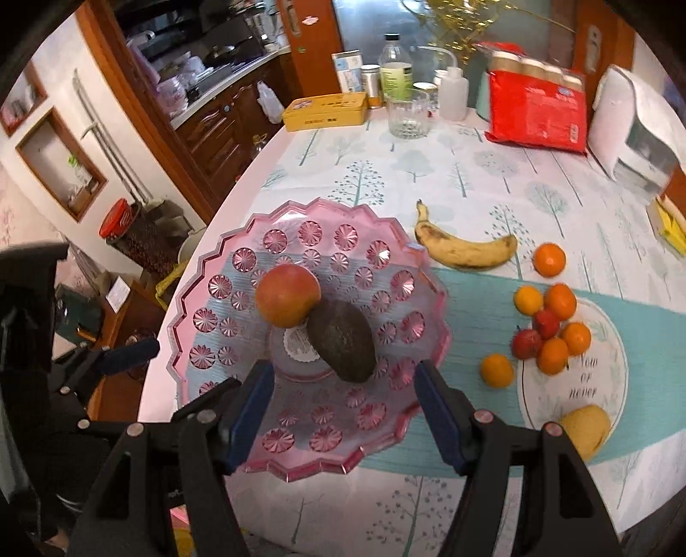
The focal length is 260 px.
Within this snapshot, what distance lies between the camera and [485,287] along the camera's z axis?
27.7cm

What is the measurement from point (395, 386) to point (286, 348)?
0.131 metres

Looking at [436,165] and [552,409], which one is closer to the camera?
[552,409]

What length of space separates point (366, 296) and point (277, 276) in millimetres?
95

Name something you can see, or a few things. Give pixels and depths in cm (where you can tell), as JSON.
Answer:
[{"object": "banana", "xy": [467, 251], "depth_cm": 26.8}, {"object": "round printed mat", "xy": [600, 386]}, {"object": "yellow fruit", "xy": [585, 429]}]

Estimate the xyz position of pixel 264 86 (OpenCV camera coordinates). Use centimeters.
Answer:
(-53.2, -139.8, 129.0)

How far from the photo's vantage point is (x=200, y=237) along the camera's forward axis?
125.7cm

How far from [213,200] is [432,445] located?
1.351m

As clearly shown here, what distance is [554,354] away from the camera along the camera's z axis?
0.196m

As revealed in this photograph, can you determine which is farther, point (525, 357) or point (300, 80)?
point (300, 80)

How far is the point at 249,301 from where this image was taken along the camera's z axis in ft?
0.976

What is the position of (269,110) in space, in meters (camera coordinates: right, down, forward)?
(-0.498, -1.224, 1.377)

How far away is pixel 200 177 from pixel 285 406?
1.211 meters

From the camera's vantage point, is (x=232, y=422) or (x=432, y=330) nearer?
(x=232, y=422)

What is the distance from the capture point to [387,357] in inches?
9.22

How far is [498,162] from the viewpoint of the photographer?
37.3 centimetres

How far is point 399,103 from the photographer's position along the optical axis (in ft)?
1.213

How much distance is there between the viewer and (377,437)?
0.170 m
